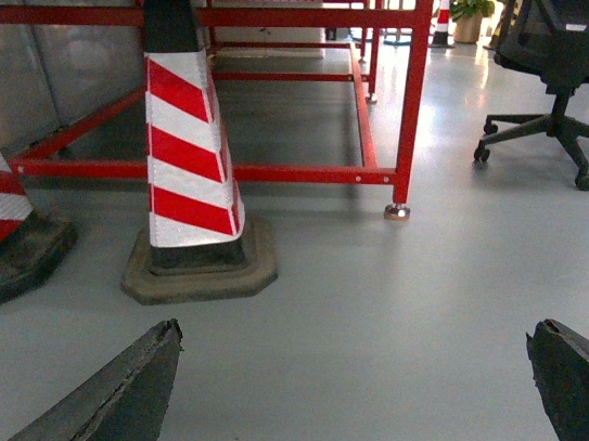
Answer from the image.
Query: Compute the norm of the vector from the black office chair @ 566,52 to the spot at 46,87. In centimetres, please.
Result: Approximately 186.8 cm.
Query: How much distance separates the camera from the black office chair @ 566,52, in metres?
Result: Approximately 1.370 m.
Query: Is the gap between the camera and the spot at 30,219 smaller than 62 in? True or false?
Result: True.
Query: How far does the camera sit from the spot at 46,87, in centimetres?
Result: Approximately 172.9 cm.
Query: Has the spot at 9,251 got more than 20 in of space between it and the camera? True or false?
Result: True.
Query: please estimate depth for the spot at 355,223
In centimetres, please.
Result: Approximately 129.4 cm.
